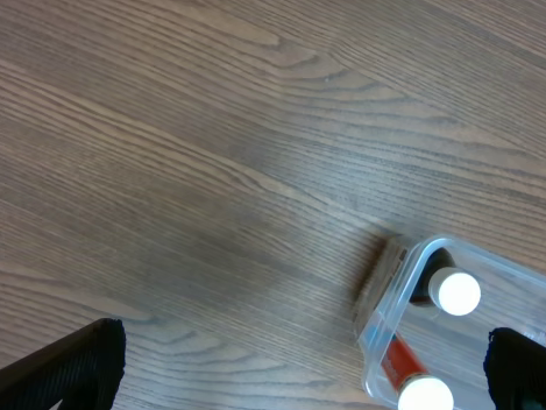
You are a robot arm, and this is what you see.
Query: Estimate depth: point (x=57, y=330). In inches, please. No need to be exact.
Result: 14 inches.
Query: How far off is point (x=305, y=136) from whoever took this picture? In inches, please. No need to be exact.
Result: 14 inches.
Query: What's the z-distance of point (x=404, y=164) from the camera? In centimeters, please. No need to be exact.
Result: 35 centimeters.
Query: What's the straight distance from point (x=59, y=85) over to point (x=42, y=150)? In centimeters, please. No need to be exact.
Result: 6 centimeters.
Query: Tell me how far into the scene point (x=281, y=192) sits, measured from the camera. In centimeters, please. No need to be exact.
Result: 36 centimeters.
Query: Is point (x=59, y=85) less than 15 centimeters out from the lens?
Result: No.
